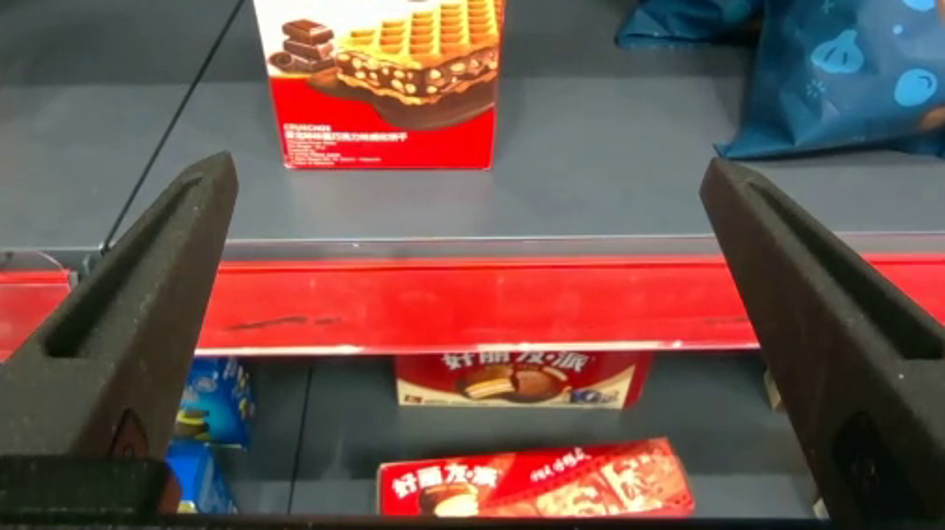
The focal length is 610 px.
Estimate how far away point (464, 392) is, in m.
0.661
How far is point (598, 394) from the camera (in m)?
0.641
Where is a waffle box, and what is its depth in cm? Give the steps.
Pixel: (378, 10)
Edges: (256, 13), (503, 13)
Apparent size = 503 − 256 = 247 px
Real size ≈ 10.5 cm
Depth = focal length × real size ÷ apparent size = 610 × 10.5 ÷ 247 = 25.9 cm
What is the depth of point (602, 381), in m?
0.629
